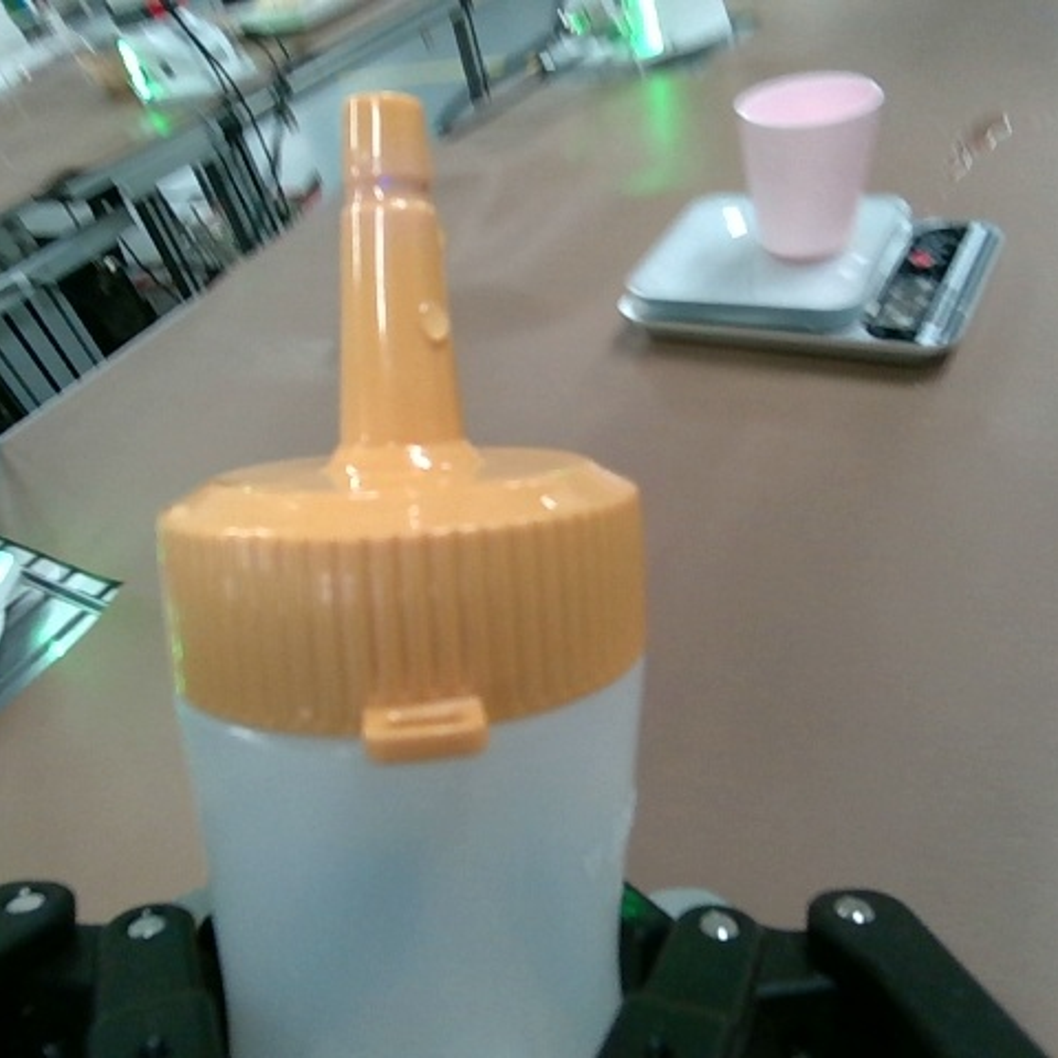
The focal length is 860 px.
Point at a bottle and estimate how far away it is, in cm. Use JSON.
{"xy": [404, 616], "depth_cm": 7.9}
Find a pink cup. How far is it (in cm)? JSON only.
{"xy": [805, 122], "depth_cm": 44.4}
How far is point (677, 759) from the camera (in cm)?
32.9
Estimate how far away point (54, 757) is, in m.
0.404
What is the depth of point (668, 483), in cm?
44.8
